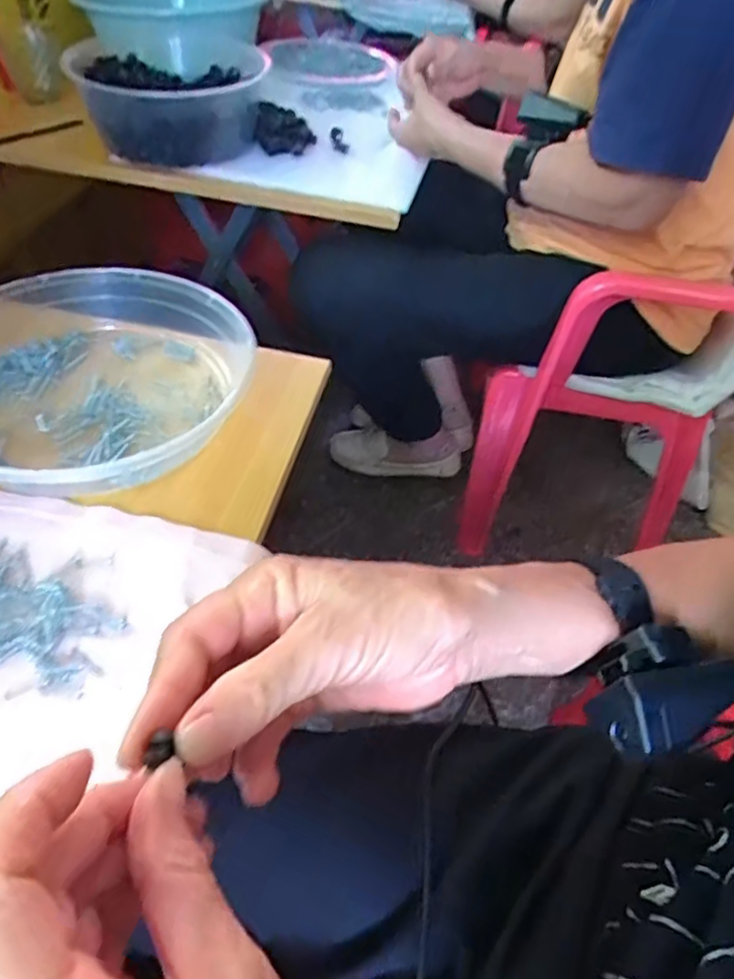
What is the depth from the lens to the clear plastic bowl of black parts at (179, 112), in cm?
78.1
